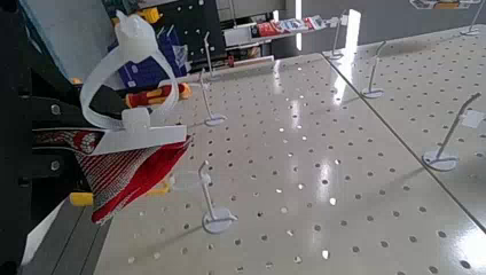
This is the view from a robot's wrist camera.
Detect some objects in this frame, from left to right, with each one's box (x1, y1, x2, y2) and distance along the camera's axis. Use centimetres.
- red yellow screwdriver: [125, 82, 193, 109], 39.0 cm
- white metal hook: [198, 160, 237, 234], 28.6 cm
- white metal hook: [199, 69, 227, 127], 44.3 cm
- white metal hook: [362, 41, 387, 99], 43.8 cm
- white metal hook: [422, 93, 481, 172], 30.8 cm
- white metal hook: [460, 0, 486, 36], 57.4 cm

